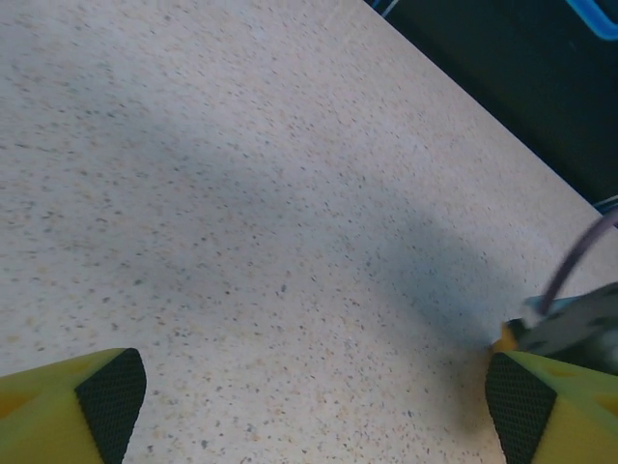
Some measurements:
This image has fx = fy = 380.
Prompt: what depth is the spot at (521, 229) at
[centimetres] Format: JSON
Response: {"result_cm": 47.9}

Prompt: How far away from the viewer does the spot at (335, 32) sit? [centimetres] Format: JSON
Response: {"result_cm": 42.3}

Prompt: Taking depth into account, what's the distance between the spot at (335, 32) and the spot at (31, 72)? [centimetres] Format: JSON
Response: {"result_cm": 30.7}

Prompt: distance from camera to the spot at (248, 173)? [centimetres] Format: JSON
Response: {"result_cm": 28.6}

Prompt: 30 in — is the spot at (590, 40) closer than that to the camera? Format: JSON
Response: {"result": true}

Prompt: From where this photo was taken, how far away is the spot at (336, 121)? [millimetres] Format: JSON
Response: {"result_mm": 364}

